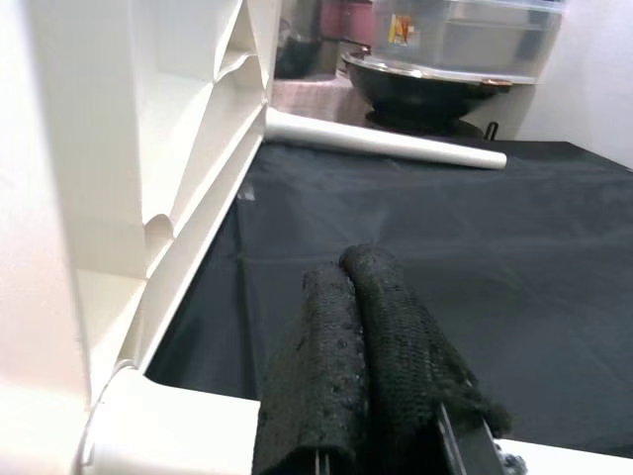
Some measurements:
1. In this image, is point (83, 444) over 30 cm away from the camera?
No
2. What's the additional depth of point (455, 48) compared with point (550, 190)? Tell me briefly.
Around 19.1 cm, I think.
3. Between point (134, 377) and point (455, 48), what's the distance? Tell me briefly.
Roughly 78.0 cm.
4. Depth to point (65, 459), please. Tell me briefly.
14.1 cm.
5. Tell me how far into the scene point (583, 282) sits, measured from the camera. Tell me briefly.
I'd say 36.4 cm.
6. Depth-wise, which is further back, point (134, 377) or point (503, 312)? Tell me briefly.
It would be point (503, 312).
